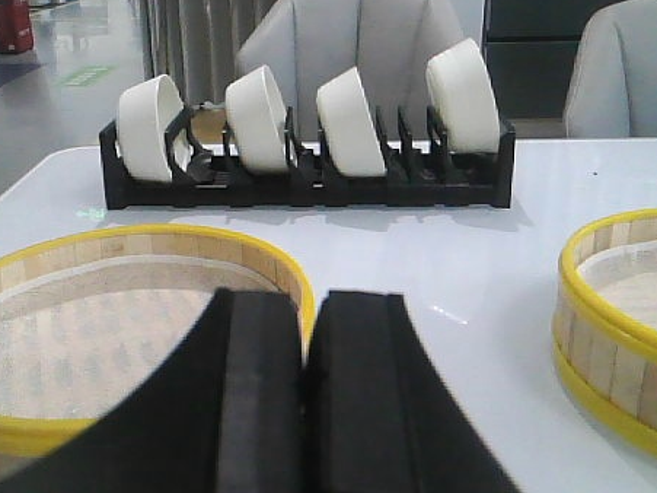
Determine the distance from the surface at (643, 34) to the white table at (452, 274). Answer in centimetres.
Approx. 68.8 centimetres
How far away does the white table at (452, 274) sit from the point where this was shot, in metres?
Approx. 0.586 metres
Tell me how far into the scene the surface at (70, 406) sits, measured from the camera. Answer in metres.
Approx. 0.405 metres
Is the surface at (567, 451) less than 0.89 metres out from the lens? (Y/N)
Y
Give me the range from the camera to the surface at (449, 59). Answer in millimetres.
Approx. 699 millimetres
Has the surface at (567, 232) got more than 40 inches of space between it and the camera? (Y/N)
N
